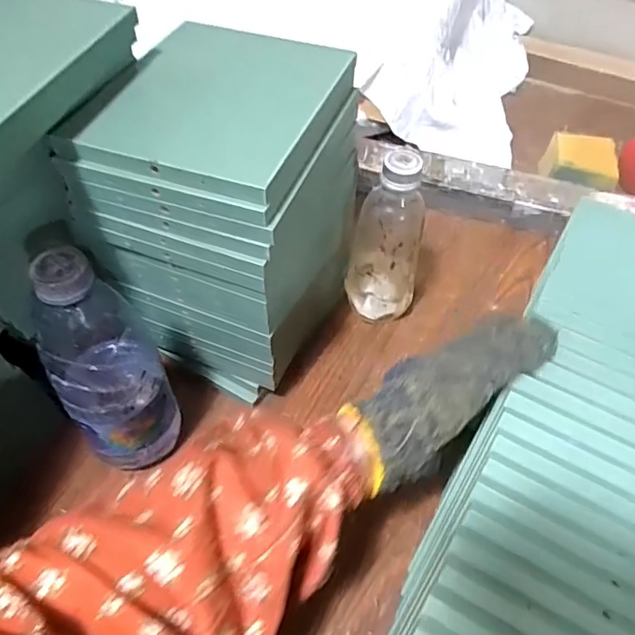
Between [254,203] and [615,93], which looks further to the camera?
[615,93]

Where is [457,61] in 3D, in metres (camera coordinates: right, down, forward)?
(0.195, -0.357, 0.766)

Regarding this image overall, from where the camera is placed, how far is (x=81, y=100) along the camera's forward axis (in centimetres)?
34.6

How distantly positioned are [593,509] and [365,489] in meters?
0.118

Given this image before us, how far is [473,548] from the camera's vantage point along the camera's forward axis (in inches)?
10.30

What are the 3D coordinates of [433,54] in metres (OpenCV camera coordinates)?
(0.139, -0.313, 0.655)

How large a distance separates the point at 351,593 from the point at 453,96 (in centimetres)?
58.7

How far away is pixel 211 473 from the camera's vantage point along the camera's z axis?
0.267 metres

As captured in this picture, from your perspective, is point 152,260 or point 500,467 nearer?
point 500,467

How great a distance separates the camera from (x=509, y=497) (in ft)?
0.926

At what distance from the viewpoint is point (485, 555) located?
26.1cm

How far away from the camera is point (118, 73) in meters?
0.371

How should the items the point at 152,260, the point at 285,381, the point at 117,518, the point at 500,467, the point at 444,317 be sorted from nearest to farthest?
the point at 117,518, the point at 500,467, the point at 152,260, the point at 285,381, the point at 444,317

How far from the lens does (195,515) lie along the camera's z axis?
0.816ft

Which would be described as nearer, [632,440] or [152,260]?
[632,440]

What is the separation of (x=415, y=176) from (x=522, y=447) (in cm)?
21.1

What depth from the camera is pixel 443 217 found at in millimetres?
612

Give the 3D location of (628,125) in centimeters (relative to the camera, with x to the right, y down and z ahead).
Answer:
(41.0, -25.2, 72.4)

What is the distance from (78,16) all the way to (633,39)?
2.589 feet

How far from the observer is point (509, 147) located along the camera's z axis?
67.5 cm

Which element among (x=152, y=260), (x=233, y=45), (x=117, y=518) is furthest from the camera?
(x=233, y=45)

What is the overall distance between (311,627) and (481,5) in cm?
87.0

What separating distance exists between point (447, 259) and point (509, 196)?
9.5 centimetres
